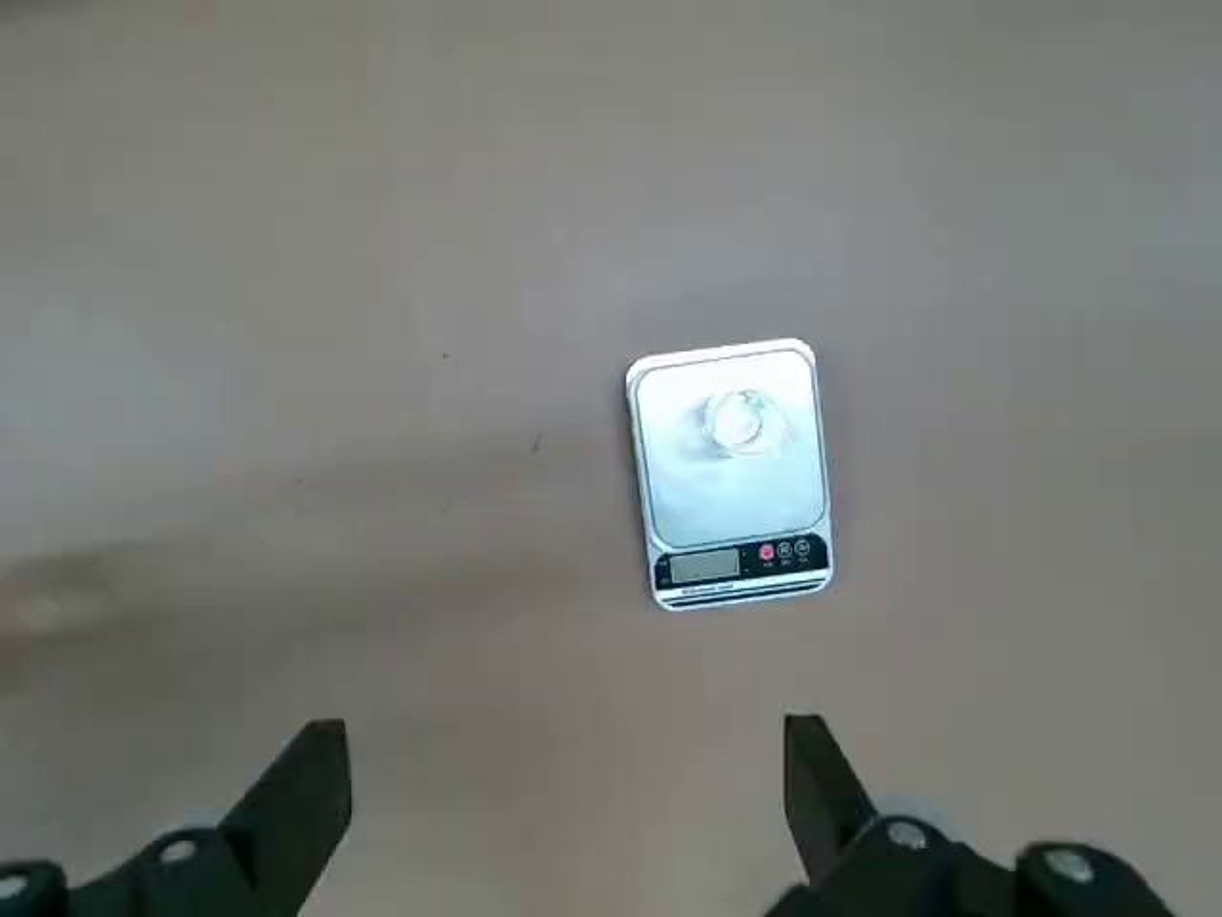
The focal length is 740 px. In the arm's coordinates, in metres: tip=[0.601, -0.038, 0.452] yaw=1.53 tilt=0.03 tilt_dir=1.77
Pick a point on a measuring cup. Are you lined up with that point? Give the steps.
Measuring cup: pixel (745, 423)
Where the gripper would land: (590, 469)
Gap right in the picture ~ 0.119 m
Gap up in the picture ~ 0.038 m
Picture right, in the arm's axes = (cos(yaw), sin(yaw)) = (cos(1.53), sin(1.53)) = (0.041, 0.999)
Picture up, in the arm's axes = (-sin(yaw), cos(yaw)) = (-0.999, 0.041)
Move = gap right * picture right + gap up * picture up = 0.119 * (0.041, 0.999) + 0.038 * (-0.999, 0.041) = (-0.033, 0.120) m
New position = tip + move = (0.601, -0.038) + (-0.033, 0.120) = (0.568, 0.082) m
Length of the move = sqrt((-0.033)**2 + 0.120**2) = 0.124 m
Lined up (within 0.02 m)? 0.124 >= 0.02, so no
